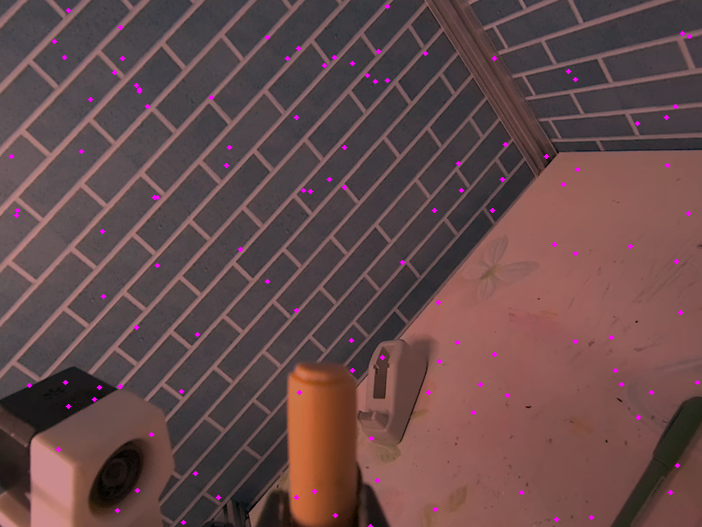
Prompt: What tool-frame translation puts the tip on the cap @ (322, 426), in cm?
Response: right: 0.2 centimeters; up: 3.1 centimeters; back: 0.8 centimeters

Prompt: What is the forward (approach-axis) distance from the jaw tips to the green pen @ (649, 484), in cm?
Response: 15.8 centimeters

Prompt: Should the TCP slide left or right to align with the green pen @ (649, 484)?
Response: right

